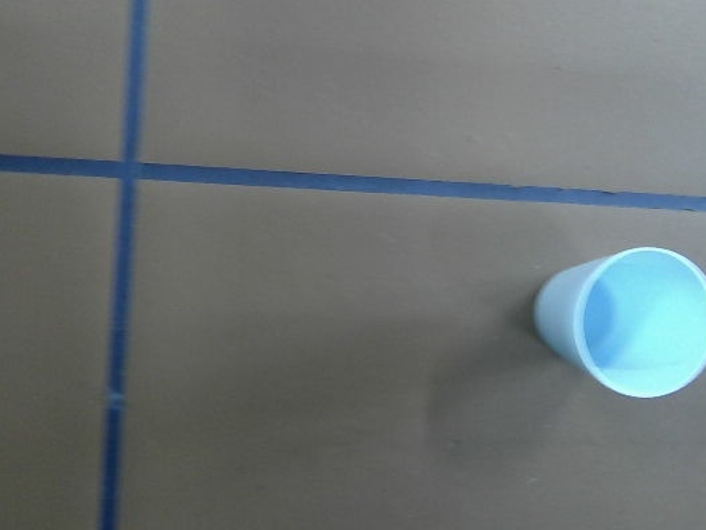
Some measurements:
Is the camera more than 20 cm away from the point at (x=356, y=266)? Reply YES or NO. -> YES
How much distance separates the camera from the point at (x=183, y=380) (cm)? -> 37.4 cm
Guess how far the point at (x=59, y=153) is from the lens. Answer in cm. -> 36.6 cm
How far does the camera sit from the point at (x=282, y=395) (cm)? -> 37.9 cm
What is the direct line distance between the point at (x=356, y=266) and the point at (x=310, y=380) (cm)? -> 7.5 cm
Camera distance of the point at (x=310, y=380) (cm)? -> 38.1 cm
Range to the point at (x=182, y=132) (cm)? -> 37.3 cm
